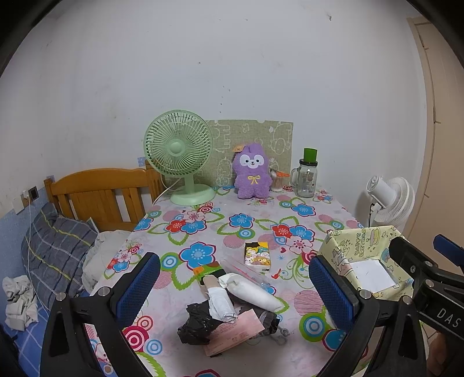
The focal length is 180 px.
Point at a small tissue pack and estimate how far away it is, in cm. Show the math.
Position in the image: (257, 257)
Endpoints: (244, 258), (270, 258)
Apparent size = 270 − 244 = 26 px
Real size ≈ 5.3 cm
Distance from the camera = focal length × real size ÷ apparent size = 180 × 5.3 ÷ 26 = 36.7 cm
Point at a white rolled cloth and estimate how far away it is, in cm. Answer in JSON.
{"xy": [252, 291], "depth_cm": 22.4}
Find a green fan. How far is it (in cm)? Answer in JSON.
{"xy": [180, 157], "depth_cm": 49.6}
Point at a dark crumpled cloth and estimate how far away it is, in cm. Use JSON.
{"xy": [200, 320], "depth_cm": 20.2}
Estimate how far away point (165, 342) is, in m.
0.193
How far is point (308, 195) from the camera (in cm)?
64.5
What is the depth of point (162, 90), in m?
0.587
